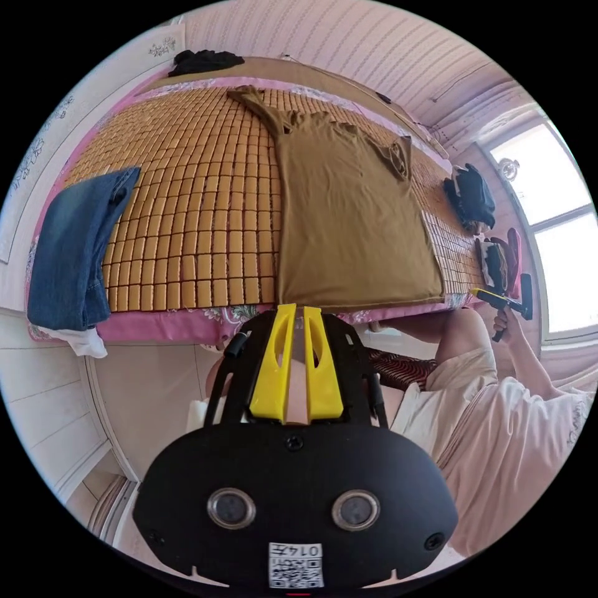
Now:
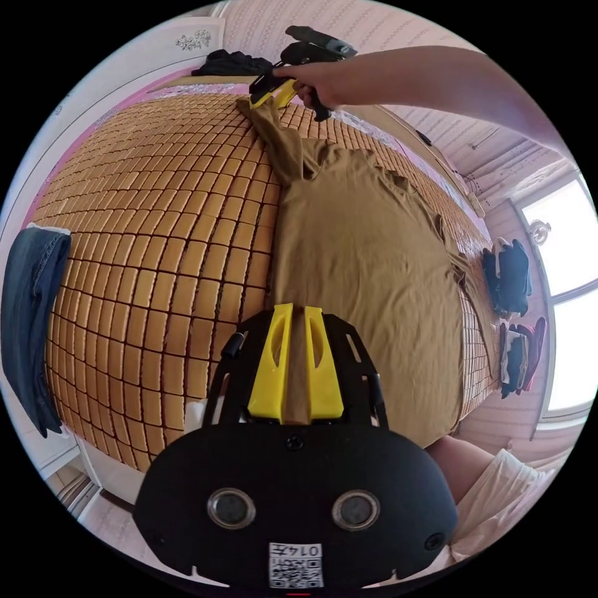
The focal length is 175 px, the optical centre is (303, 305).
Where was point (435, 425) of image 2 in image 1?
[418, 281]
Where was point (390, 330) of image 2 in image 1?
[356, 203]
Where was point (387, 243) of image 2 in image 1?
[345, 163]
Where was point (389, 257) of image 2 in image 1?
[347, 169]
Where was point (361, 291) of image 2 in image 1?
[331, 182]
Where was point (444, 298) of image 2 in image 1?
[398, 196]
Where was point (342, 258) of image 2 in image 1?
[316, 168]
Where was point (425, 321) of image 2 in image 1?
[382, 205]
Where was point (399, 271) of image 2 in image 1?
[356, 176]
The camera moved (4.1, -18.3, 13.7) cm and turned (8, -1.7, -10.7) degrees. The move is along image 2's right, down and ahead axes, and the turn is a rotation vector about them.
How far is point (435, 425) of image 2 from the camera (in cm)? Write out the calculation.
Match in image 1: (418, 281)
Lens distortion: too large to triangulate
Depth by eye ≈ 23.1 cm
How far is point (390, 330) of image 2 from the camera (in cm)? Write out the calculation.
Match in image 1: (356, 203)
Lens distortion: too large to triangulate
Depth by eye ≈ 22.1 cm
